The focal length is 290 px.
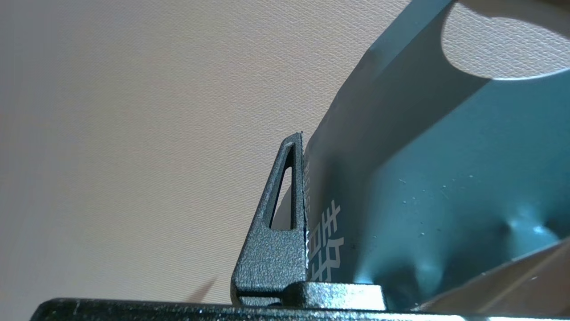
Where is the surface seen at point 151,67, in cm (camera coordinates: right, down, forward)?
(-9.5, -6.5, 20.0)

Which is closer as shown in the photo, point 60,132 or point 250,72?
point 250,72

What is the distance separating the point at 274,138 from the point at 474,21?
11.5 cm

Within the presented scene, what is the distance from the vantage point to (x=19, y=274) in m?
0.333

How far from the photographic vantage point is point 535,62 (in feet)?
0.408

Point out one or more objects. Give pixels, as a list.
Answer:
- sign [445,178]

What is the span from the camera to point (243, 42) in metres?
0.170

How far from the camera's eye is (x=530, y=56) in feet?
0.409

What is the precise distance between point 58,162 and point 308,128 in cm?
24.2

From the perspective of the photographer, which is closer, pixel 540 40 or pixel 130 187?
pixel 540 40

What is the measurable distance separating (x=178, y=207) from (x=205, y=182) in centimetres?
3.5

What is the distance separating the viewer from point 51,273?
30.7 centimetres

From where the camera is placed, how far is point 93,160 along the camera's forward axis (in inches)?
9.61

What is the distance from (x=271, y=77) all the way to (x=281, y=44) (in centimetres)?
1.9

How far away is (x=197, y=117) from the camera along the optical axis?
0.195 meters

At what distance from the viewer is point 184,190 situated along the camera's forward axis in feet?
0.700

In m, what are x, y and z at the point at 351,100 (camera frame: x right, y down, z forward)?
(0.032, -0.030, 0.145)

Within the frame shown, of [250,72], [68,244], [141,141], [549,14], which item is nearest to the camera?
[549,14]
